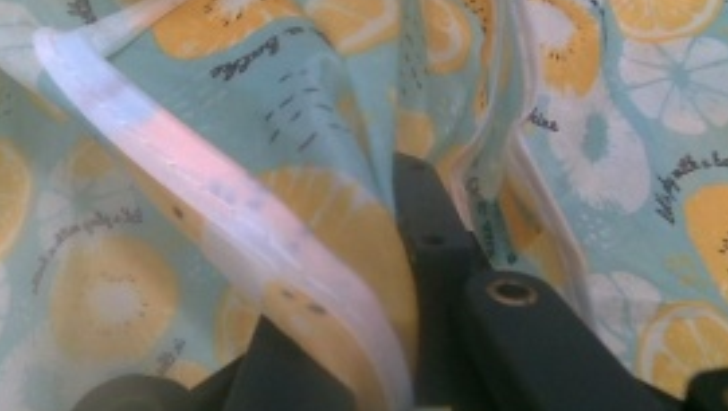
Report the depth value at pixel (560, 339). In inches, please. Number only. 2.6
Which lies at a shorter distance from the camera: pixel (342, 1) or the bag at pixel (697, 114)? pixel (342, 1)
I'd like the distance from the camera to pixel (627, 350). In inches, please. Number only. 6.7
